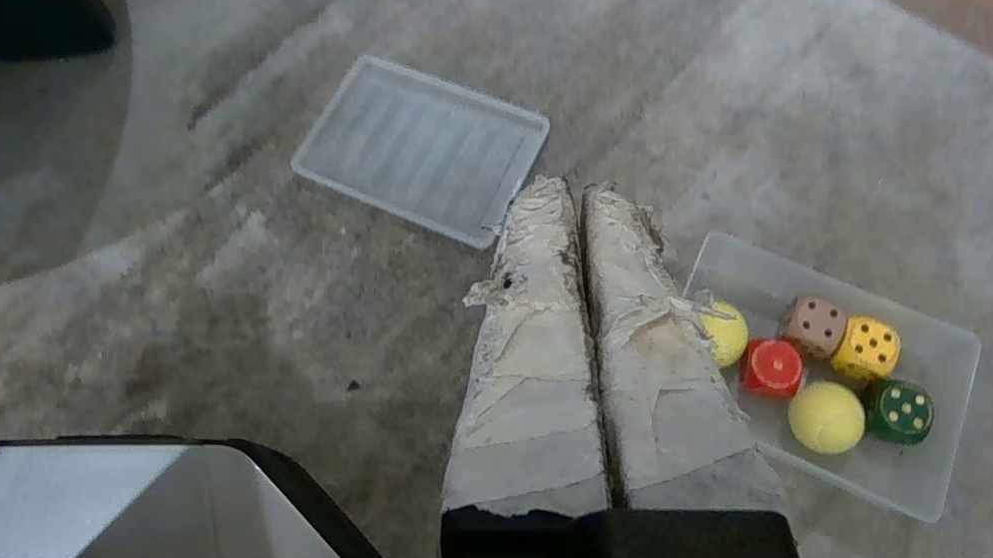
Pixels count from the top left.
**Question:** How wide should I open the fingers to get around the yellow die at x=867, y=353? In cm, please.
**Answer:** 5.4

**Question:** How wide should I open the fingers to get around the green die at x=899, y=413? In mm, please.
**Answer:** 58

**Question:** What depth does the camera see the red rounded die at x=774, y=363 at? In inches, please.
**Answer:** 24.2

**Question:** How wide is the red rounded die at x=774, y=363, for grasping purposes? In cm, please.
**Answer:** 5.6

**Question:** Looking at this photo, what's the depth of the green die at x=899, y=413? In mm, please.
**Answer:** 589

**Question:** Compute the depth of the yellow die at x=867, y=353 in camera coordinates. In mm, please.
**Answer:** 611

